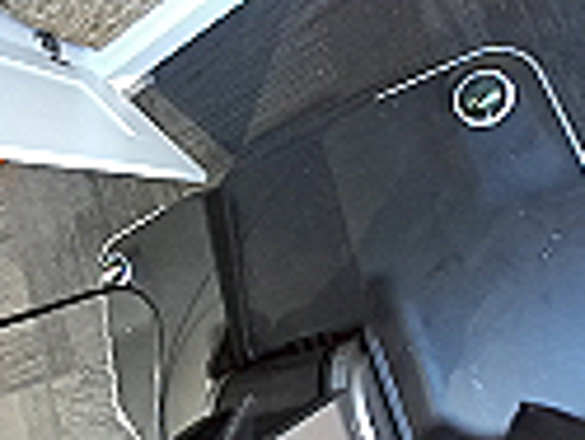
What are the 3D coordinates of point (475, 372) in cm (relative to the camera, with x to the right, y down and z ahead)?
(17.1, 14.2, 37.2)

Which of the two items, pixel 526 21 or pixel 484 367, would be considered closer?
pixel 484 367

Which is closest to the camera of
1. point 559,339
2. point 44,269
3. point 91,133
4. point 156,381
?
point 559,339

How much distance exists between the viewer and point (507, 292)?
0.366 m

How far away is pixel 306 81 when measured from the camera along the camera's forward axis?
2.584ft

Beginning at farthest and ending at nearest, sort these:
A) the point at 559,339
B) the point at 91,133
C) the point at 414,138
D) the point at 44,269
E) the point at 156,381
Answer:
the point at 44,269, the point at 91,133, the point at 156,381, the point at 414,138, the point at 559,339

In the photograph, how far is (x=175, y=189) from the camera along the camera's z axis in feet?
3.063

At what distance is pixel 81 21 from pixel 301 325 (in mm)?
744

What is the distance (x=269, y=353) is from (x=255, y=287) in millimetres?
86

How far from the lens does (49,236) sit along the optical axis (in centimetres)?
114.6

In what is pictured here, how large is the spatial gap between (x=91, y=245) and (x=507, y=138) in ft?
3.289

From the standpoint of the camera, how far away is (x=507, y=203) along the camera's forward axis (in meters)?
0.375

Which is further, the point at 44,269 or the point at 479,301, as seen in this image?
the point at 44,269

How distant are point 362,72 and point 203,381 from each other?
0.572m

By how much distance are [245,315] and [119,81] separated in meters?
0.713

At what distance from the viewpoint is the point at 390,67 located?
71.4cm

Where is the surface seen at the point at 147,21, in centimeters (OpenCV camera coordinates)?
(-30.0, -41.4, 86.6)

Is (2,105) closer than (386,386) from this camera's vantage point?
No

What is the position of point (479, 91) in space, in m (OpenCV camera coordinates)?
(0.179, -0.123, 0.382)

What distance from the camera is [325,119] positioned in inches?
30.33

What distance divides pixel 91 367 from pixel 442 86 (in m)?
1.058

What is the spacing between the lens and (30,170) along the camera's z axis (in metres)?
1.178

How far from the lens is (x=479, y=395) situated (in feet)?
1.205
